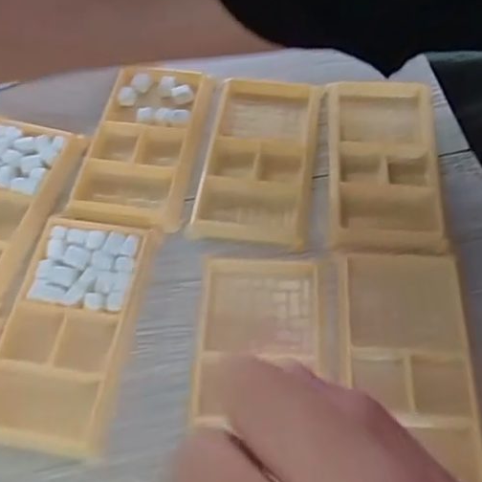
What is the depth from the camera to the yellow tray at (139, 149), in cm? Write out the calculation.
Edges: (158, 68), (120, 224)
Physical size parallel to the image plane ≈ 11.7 cm
Size in the image = sqrt((158 - 120)^2 + (224 - 68)^2) = 161 px
Focal length ≈ 540 px
Depth = focal length * physical size / size in the image = 540 * 11.7 / 161 = 39.2 cm
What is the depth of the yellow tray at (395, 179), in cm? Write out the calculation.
Edges: (388, 83), (388, 252)
Physical size parallel to the image plane ≈ 12.0 cm
Size in the image = 252 - 83 = 169 px
Depth = focal length * physical size / size in the image = 540 * 12.0 / 169 = 38.3 cm
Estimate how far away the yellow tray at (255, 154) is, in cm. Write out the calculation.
Edges: (265, 80), (246, 242)
Physical size parallel to the image plane ≈ 11.7 cm
Size in the image = sqrt((265 - 246)^2 + (242 - 80)^2) = 163 px
Depth = focal length * physical size / size in the image = 540 * 11.7 / 163 = 38.8 cm
